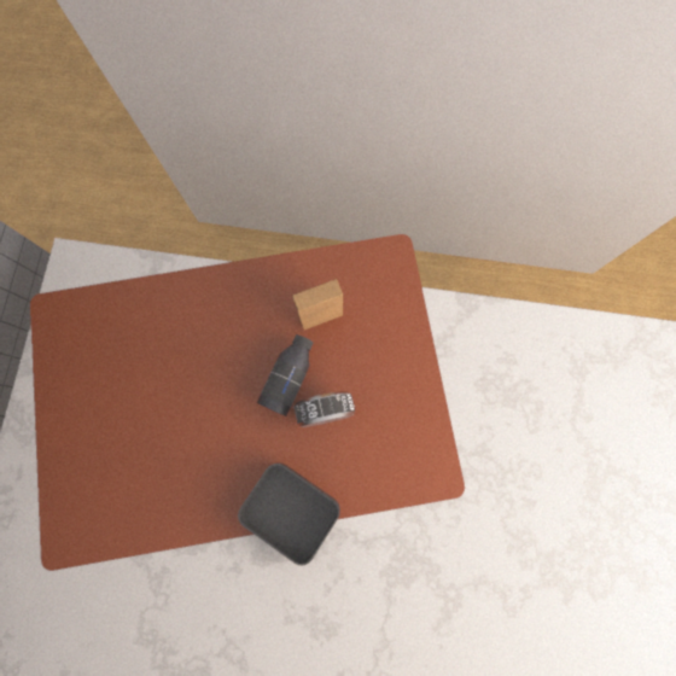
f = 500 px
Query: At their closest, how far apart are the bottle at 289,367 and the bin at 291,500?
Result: roughly 2.7 inches
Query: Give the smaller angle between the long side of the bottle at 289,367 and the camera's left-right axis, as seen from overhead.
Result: roughly 66 degrees
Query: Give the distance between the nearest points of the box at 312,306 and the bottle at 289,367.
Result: roughly 0.7 inches
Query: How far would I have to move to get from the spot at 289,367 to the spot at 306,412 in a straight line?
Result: roughly 3.0 inches
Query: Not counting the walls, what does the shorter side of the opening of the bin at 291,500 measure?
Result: roughly 3.7 inches
